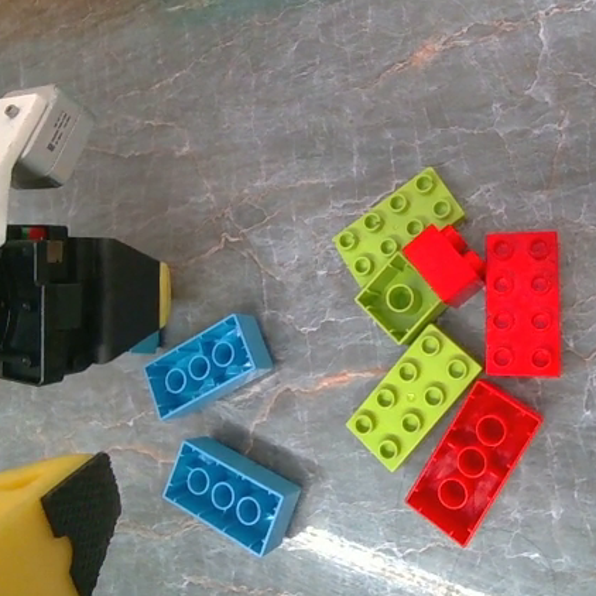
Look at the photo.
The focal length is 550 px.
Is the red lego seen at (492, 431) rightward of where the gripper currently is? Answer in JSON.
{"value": true}
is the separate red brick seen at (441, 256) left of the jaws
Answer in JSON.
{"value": false}
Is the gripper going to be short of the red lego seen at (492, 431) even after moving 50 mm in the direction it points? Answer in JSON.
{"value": true}
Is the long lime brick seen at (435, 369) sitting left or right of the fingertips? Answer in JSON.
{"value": "right"}
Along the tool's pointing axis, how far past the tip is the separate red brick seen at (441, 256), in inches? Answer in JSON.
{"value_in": 6.1}
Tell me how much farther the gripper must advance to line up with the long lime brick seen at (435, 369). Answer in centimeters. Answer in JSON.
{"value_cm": 13.8}
